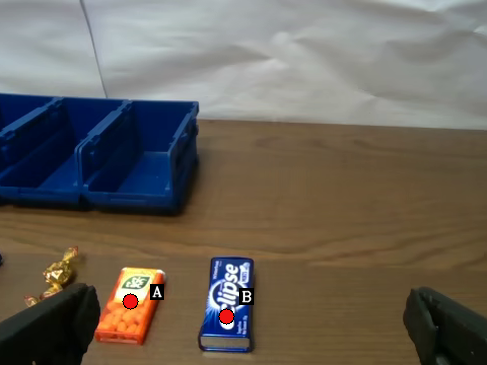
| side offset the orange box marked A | Left 103 mm |
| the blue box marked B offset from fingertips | Left 23 mm, down 132 mm and forward 100 mm |
